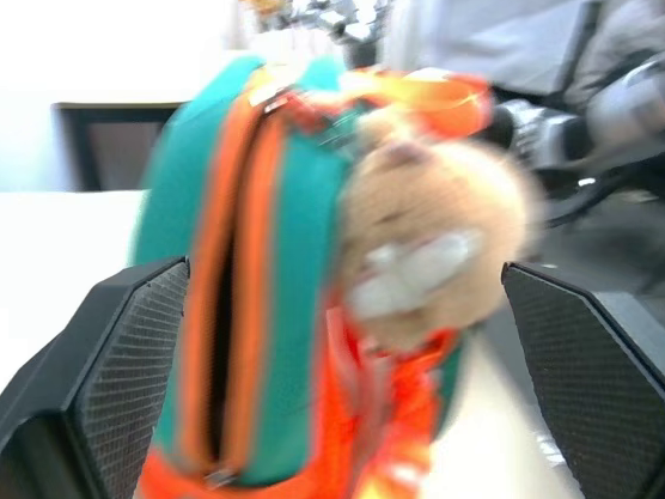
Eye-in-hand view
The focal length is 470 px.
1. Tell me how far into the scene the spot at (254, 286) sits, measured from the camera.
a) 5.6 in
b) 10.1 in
a
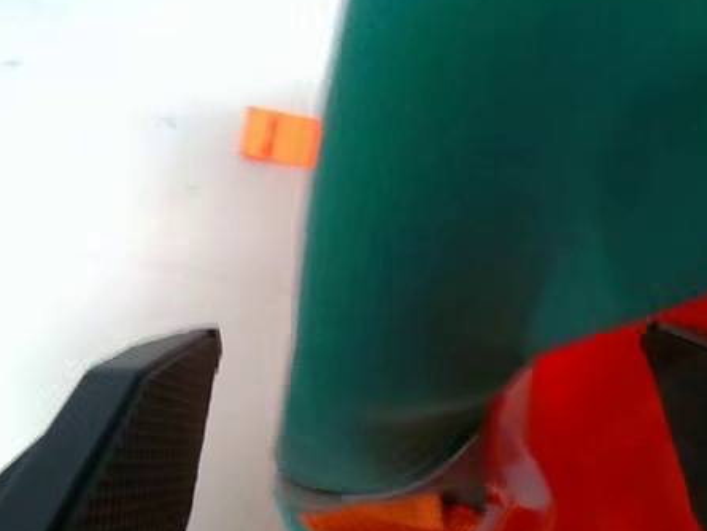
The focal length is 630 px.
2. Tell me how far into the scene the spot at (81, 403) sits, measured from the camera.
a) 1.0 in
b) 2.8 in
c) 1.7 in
b
